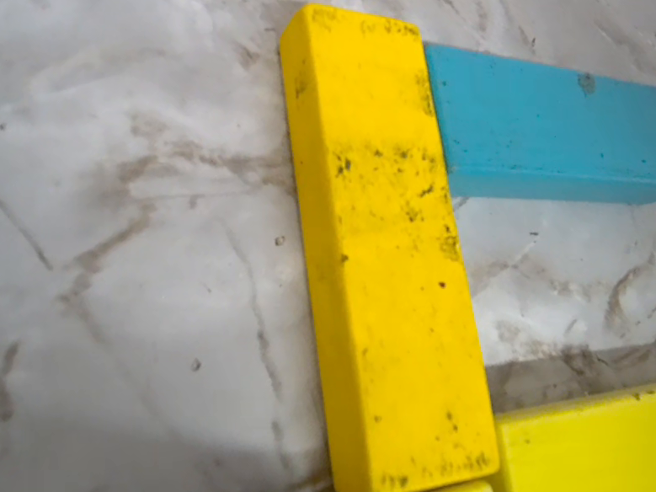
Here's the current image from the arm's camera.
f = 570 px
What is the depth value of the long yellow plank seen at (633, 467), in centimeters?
12.1 centimeters
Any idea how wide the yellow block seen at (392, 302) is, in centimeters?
3.1 centimeters
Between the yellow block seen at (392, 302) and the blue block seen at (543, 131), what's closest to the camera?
the yellow block
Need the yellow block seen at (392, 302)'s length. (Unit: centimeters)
8.8 centimeters
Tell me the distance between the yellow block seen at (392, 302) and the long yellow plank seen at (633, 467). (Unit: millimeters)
67 millimeters
